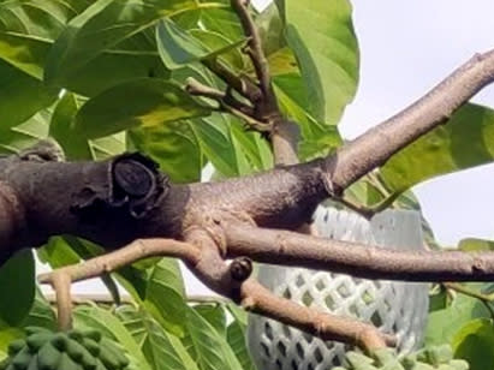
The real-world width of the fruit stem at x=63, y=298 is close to 0.3 in.
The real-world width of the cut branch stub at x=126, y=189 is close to 1.1 in.
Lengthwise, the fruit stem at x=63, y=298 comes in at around 1.1 in.
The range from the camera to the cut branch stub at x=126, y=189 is 42.4 in.
